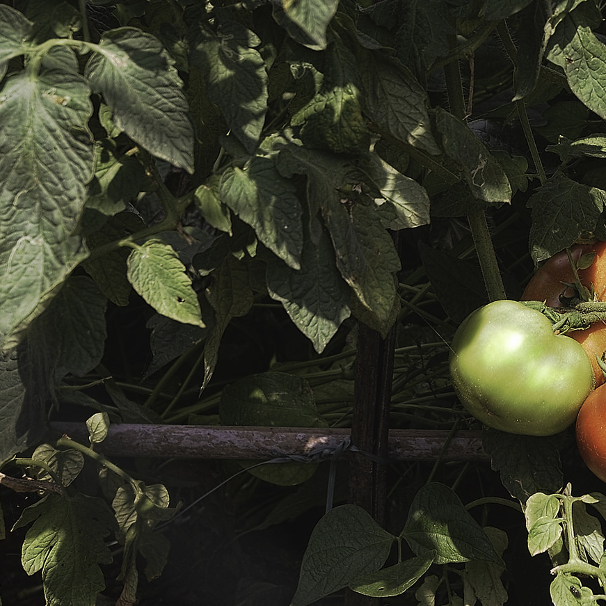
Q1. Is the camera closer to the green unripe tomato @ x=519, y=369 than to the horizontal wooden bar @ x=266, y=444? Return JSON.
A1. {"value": true}

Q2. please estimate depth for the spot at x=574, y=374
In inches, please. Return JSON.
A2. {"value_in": 19.7}

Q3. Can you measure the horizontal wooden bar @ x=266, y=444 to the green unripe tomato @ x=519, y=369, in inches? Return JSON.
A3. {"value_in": 6.5}

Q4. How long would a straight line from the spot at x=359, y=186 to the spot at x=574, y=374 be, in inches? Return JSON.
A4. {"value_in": 5.6}

